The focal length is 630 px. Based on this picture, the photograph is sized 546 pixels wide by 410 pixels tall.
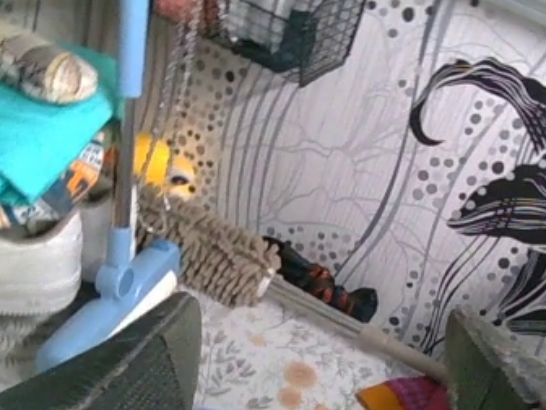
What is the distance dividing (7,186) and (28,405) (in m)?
0.463

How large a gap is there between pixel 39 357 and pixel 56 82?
0.253 meters

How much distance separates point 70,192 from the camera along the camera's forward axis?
568mm

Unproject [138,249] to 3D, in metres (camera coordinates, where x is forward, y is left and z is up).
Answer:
(0.798, 0.164, -0.056)

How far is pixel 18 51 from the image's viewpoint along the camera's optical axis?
1.835 ft

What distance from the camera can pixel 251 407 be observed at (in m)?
0.681

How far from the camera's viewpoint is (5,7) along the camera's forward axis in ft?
2.663

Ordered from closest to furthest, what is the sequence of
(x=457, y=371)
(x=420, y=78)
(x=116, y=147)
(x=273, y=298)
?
(x=457, y=371) < (x=116, y=147) < (x=420, y=78) < (x=273, y=298)

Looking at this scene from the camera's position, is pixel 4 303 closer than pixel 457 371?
No

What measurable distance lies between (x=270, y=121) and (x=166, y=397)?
2.554 ft

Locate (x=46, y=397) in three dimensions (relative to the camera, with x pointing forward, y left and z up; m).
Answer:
(0.087, 0.031, -0.026)

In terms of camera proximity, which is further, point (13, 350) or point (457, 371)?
point (13, 350)

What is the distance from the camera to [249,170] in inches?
36.74

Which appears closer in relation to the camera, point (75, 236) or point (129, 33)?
point (129, 33)

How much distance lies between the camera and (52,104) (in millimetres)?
561

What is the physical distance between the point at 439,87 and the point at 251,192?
326 mm

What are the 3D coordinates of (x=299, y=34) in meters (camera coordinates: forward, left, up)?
(0.691, -0.030, 0.181)

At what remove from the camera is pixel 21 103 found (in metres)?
0.547

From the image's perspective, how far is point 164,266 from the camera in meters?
0.754

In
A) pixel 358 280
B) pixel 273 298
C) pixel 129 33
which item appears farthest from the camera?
pixel 358 280

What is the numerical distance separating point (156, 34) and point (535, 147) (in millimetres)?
523

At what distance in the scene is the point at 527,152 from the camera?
0.730m

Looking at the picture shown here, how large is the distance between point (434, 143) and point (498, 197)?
0.339ft
